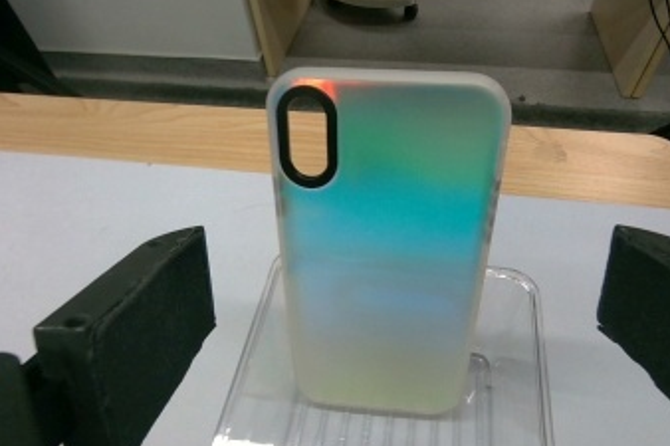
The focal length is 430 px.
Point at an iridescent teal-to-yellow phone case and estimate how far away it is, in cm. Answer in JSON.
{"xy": [385, 221], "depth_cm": 14.5}
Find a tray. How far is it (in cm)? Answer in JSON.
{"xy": [498, 421], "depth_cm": 19.2}
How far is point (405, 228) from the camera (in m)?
0.146
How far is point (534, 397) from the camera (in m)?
0.198
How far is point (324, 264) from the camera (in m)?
0.157
